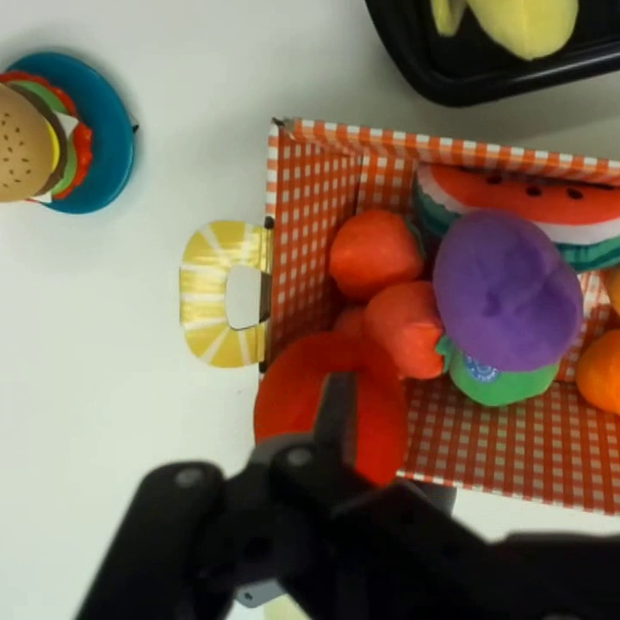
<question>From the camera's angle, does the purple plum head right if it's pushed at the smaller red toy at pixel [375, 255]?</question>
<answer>No.</answer>
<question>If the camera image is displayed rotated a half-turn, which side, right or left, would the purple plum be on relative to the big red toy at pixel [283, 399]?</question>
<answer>Left.</answer>
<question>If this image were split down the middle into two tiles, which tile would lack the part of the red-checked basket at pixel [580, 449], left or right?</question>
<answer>Left.</answer>
